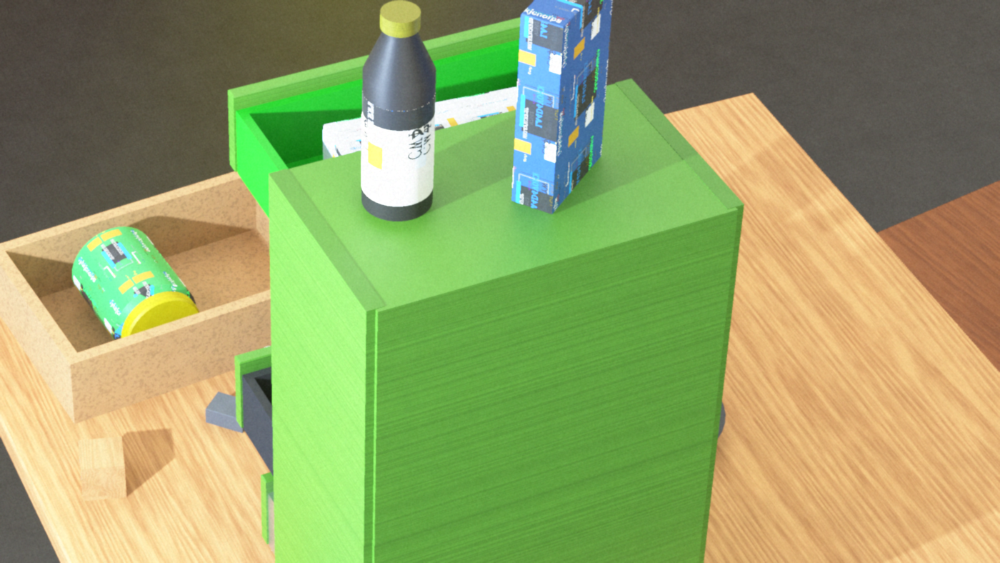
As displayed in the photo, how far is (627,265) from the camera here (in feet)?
7.39

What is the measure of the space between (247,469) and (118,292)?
22.4 centimetres

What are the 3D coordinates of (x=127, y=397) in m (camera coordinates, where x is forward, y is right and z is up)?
(2.807, -0.358, -0.112)

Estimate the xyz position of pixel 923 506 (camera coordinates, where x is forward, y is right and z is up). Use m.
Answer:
(2.745, 0.398, -0.212)

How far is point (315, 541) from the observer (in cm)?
242.8

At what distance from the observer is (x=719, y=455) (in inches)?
109.85

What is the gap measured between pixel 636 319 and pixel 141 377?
0.68 m

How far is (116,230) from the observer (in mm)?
2880

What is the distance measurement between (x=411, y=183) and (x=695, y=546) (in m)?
0.47

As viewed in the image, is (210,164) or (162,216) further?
(210,164)

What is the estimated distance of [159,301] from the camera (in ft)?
9.20

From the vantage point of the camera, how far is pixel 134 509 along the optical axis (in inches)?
106.41

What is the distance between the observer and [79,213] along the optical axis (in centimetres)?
435.7

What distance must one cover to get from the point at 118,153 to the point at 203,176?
0.14 metres

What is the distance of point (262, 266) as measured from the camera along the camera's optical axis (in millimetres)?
2983

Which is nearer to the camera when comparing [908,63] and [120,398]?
[120,398]

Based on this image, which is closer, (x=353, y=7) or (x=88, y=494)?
(x=88, y=494)

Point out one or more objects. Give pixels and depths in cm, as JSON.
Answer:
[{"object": "jar", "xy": [129, 283], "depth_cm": 282.2}, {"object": "block", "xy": [223, 412], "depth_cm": 278.5}]
